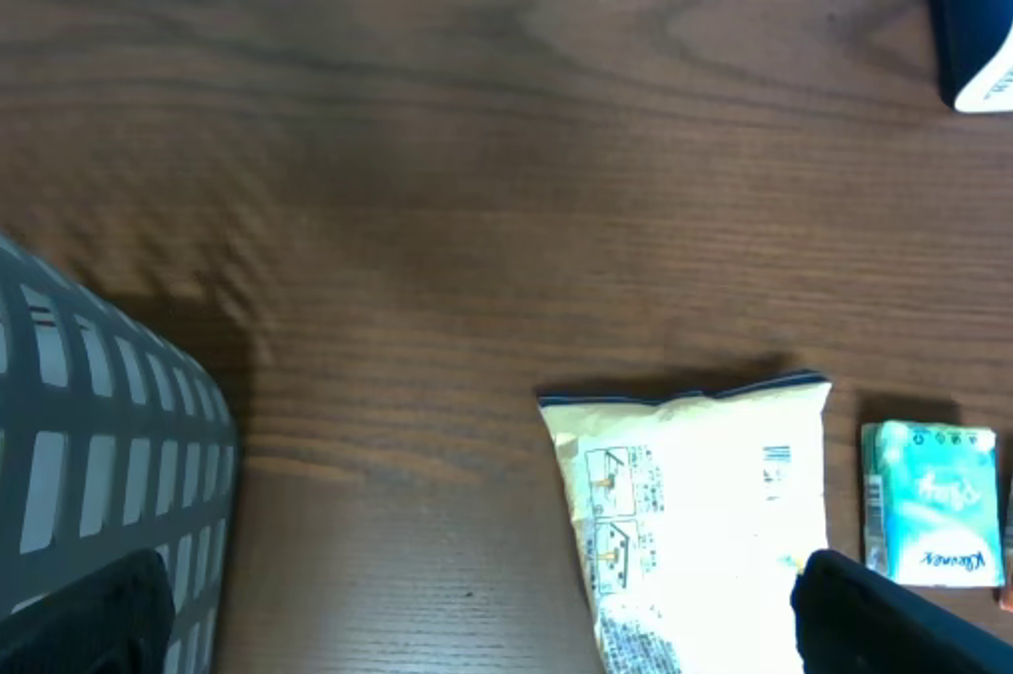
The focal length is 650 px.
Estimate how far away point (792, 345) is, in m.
0.334
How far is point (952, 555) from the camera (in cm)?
29.0
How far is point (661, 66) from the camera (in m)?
0.355
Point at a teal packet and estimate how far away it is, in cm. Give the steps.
Pixel: (932, 519)
Edges: (930, 426), (934, 586)
Apparent span = √((934 - 930)² + (586 - 426)²) = 160 px
Actual span ≈ 7.2 cm
Depth = focal length · actual span / apparent span = 650 · 7.2 / 160 = 29.2 cm
